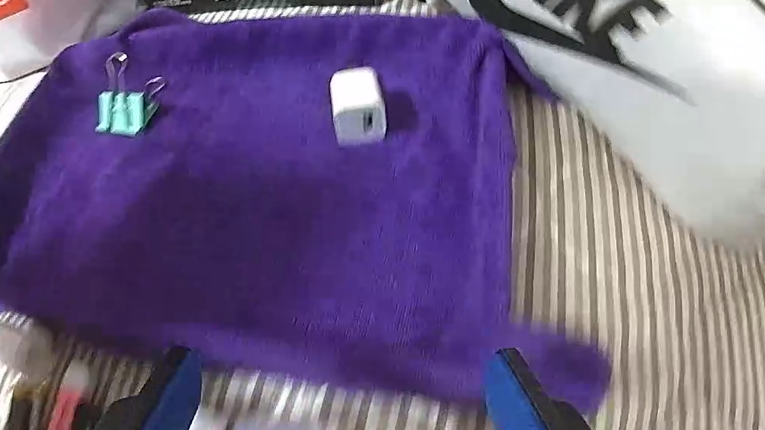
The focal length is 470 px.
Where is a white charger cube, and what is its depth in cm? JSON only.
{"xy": [356, 97], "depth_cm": 23.4}
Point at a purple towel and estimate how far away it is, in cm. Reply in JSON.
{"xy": [225, 231], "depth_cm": 23.6}
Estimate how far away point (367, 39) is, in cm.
26.8
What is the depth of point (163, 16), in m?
0.309
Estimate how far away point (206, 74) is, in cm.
30.1
